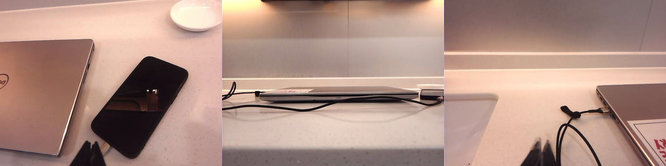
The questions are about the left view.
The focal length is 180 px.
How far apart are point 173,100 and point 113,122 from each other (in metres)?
0.094

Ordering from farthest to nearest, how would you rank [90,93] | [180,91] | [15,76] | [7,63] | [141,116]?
[7,63]
[15,76]
[90,93]
[180,91]
[141,116]

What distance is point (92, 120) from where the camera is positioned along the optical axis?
0.897 ft

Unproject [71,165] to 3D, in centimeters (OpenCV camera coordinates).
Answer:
(-1.7, 3.6, 8.0)

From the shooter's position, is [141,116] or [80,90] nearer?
[141,116]

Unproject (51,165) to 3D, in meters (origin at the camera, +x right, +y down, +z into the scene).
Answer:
(-0.082, 0.114, 0.254)

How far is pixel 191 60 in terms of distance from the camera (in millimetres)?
318

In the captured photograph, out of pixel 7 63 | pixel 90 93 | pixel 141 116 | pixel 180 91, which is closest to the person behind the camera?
pixel 141 116

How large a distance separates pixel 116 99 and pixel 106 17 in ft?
0.795

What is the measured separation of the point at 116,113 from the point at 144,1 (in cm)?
31.6

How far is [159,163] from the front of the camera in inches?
9.16

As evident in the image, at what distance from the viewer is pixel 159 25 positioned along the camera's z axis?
387mm

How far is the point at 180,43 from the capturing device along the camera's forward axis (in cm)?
34.6

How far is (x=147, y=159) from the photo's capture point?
23.8 centimetres

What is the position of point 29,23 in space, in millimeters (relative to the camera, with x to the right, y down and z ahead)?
(-218, -159, 485)

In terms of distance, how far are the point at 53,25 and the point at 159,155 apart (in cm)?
38.6

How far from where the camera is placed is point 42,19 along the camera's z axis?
0.485 meters

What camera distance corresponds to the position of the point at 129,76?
0.307 meters

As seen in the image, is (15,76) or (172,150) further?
(15,76)

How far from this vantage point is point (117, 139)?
0.820ft

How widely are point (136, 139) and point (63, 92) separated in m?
0.136

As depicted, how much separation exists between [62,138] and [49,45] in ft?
0.681

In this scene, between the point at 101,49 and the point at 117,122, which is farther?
the point at 101,49
